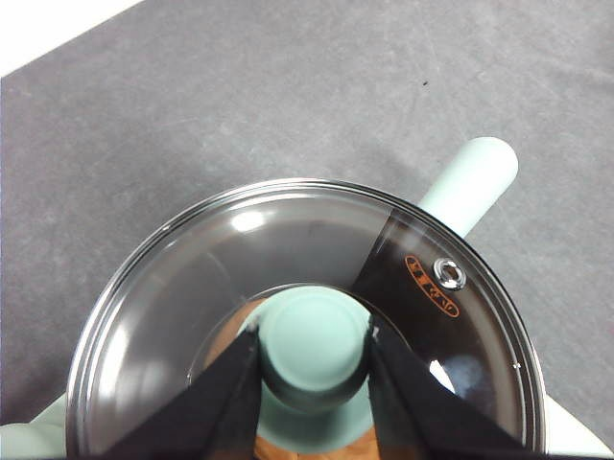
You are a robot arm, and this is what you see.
Prompt: Guess how far point (567,429) is from the lens. Report lengths in inches.
Response: The camera is separated from point (567,429) by 8.8 inches.

Prompt: Report the depth value at the lid at (307,327). Report lengths in inches.
Response: From the lens, the lid at (307,327) is about 4.3 inches away.

Prompt: Say how far point (567,429) is from the lid at (307,327). Report lengths in inches.
Response: The segment joining point (567,429) and the lid at (307,327) has a length of 7.5 inches.

Prompt: camera distance: point (70,84) less than point (325,337)? (yes/no)
Response: no

Prompt: What's the distance to point (349,255) from the camera position? Report lengths in inches.
Response: From the lens, point (349,255) is about 7.2 inches away.

Prompt: I'd like to know the distance between point (70,84) and point (349,357). Report lengths in inches.
Response: The actual distance between point (70,84) and point (349,357) is close to 16.1 inches.

Prompt: Point (104,302) and point (349,357): which of them is farther from the lens?
Response: Given point (104,302) and point (349,357), the farther one from the lens is point (104,302).

